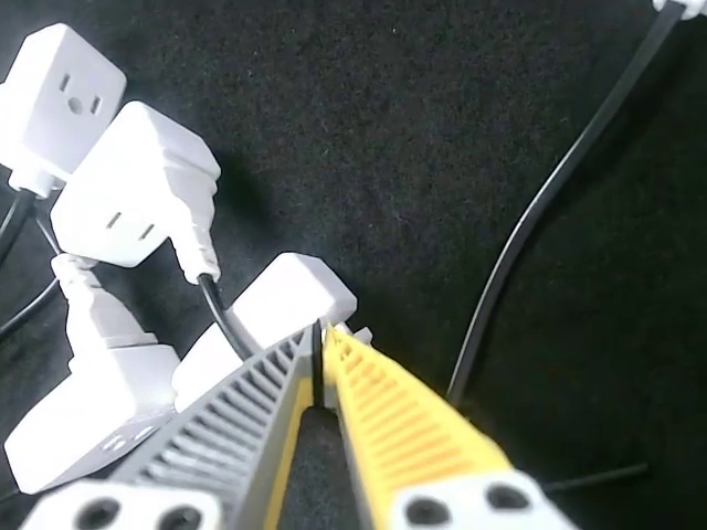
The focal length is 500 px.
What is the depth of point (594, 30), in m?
0.147
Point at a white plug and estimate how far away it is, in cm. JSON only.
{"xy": [62, 88], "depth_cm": 16.1}
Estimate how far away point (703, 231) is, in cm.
13.0
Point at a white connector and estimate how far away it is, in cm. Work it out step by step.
Position in the image: (140, 190)
Edges: (129, 266), (165, 117)
Size in pixels = sqrt((165 - 129)^2 + (266 - 117)^2) = 153 px
Real size: about 4.9 cm
Depth = focal length * real size / size in pixels = 500 * 4.9 / 153 = 16.0 cm
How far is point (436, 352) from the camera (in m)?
0.142
